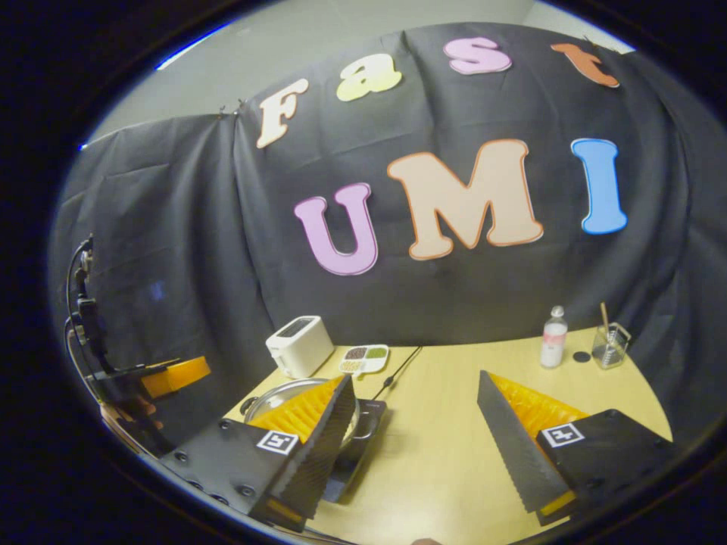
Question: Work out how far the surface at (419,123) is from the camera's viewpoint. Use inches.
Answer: 21.1

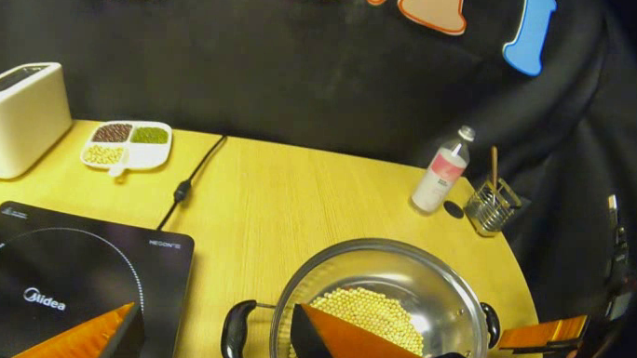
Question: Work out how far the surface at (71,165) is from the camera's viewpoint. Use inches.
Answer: 14.2

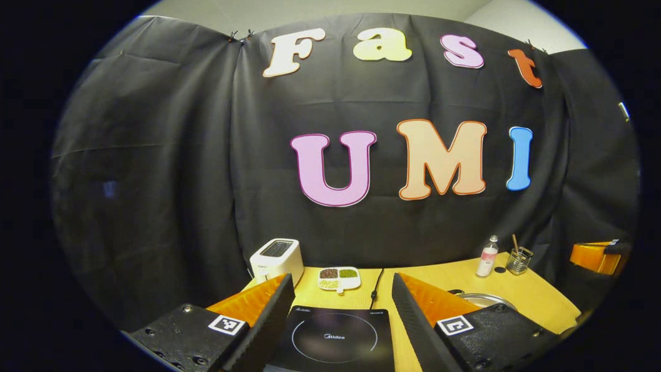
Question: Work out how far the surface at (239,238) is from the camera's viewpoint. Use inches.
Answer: 32.4

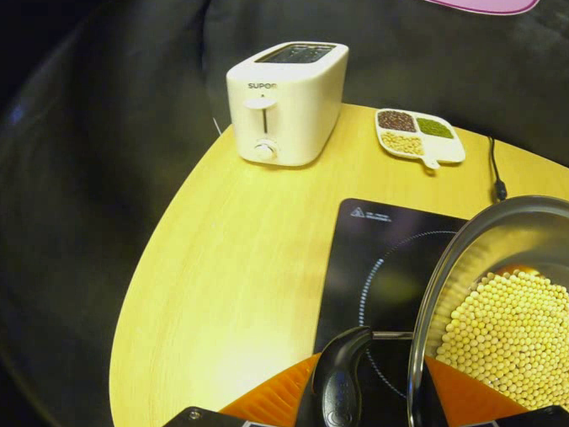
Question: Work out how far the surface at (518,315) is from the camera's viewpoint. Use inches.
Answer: 5.5

